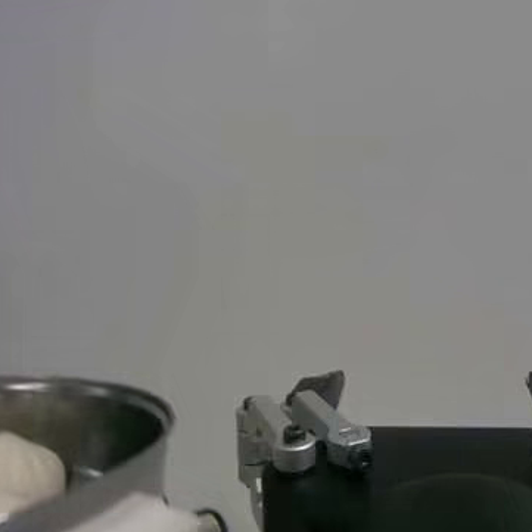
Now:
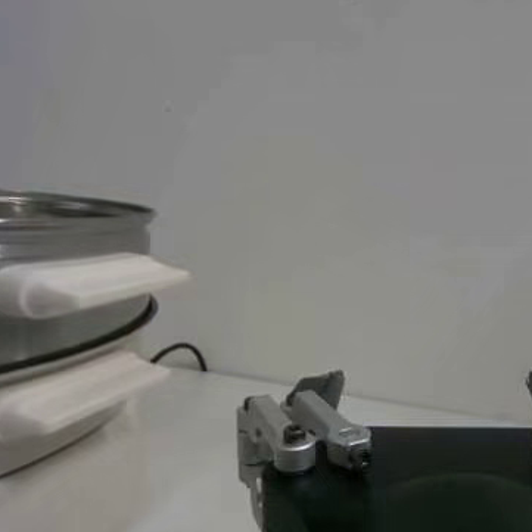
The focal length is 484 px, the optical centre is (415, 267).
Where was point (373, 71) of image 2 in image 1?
[415, 229]
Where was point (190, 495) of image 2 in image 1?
out of view
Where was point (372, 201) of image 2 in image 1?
[414, 363]
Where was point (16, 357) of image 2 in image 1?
out of view
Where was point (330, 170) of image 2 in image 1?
[371, 329]
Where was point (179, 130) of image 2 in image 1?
[220, 286]
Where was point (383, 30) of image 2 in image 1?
[425, 189]
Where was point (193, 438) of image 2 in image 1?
out of view
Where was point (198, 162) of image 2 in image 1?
[237, 319]
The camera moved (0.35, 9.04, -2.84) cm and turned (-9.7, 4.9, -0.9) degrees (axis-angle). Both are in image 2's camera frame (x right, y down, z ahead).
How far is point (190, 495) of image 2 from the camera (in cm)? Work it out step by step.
Match in image 1: out of view, so can't triangulate
Estimated depth ≈ 38.2 cm
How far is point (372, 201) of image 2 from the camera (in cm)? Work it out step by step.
Match in image 1: (414, 363)
Lens distortion: small
Corrected for the turn = (414, 363) rotated by (9.7, -4.9, 0.9) degrees = (372, 280)
Parallax in y = 280 - 201 = 79 px
Pixels from centre = 280 - 267 = 13 px
Depth = (focal length * move down - pixels from centre * move ahead) / parallax = (484 * 9.04 - 13 * (-2.84)) / 79 = (4375.36 - (-36.92)) / 79 = 4412.28 / 79 = 55.9 cm
